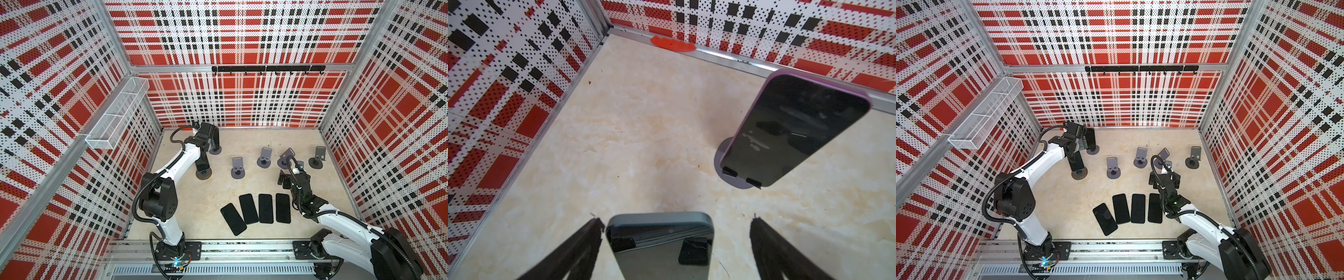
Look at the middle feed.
Still short of the purple phone at (794, 131) after the jaws advance 4 cm straight ahead? (yes/no) Yes.
camera view, up or down, to get the fingers pointed at the purple phone at (794, 131) Up.
Which way, and how far, should the hand shift sideways to be centered on the purple phone at (794, 131)? No need to be exact. Right by 11 cm.
